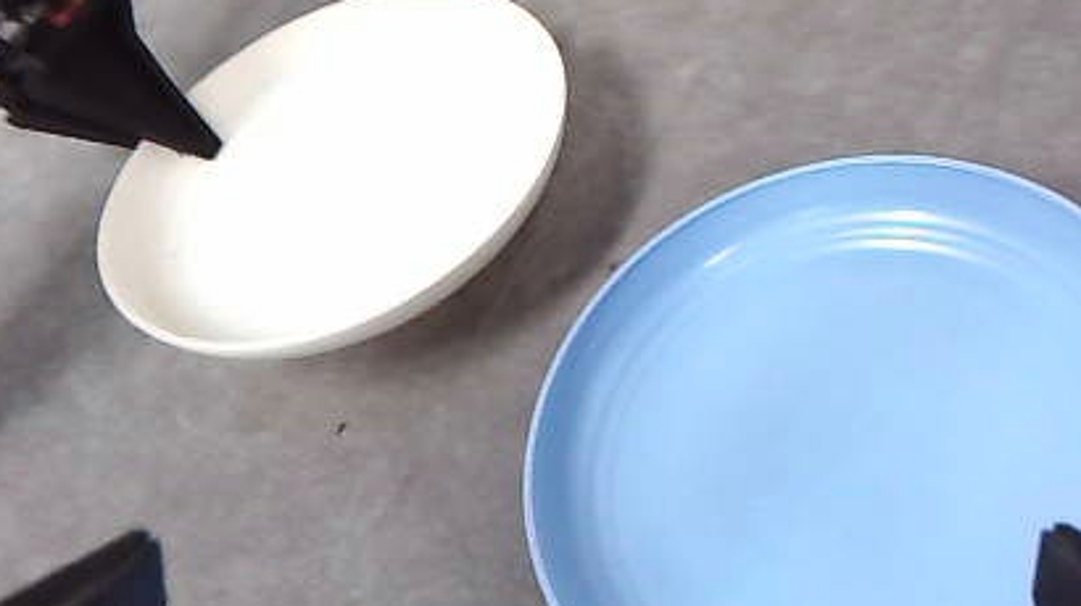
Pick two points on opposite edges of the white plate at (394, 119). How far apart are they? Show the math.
Real span ≈ 19.3 cm
Edges: (108, 291), (560, 64)
Span in pixels = sqrt((560 - 108)^2 + (291 - 64)^2) = 506 px
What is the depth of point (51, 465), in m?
0.509
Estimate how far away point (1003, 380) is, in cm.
35.9
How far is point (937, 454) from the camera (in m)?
0.355
